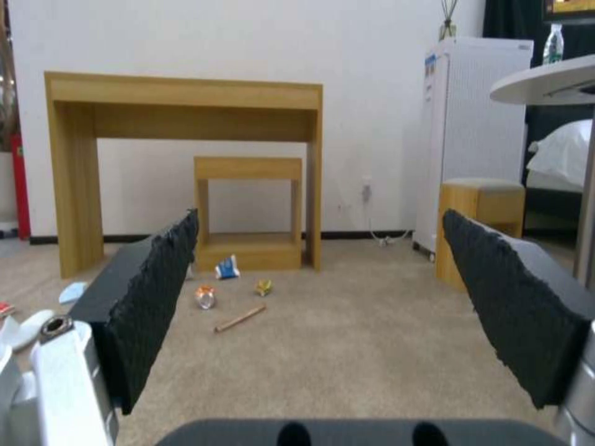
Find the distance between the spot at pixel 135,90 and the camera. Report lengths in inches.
about 57.7 in
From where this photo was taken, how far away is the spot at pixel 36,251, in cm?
about 189.1 cm
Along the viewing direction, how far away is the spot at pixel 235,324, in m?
about 1.138 m
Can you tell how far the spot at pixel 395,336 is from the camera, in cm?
about 109.1 cm
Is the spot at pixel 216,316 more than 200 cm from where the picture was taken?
no
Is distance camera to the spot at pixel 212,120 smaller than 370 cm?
yes
